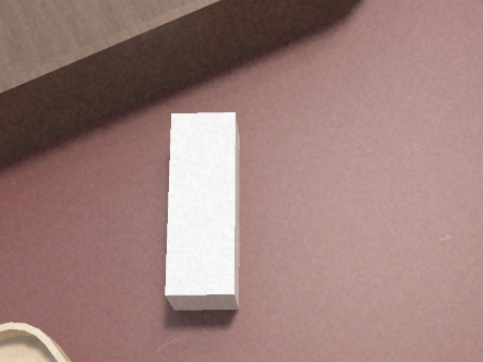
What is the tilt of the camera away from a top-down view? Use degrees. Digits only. 20
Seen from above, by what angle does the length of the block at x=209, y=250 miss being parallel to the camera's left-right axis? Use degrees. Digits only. 90
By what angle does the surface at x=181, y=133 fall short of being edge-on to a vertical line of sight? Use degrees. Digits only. 90
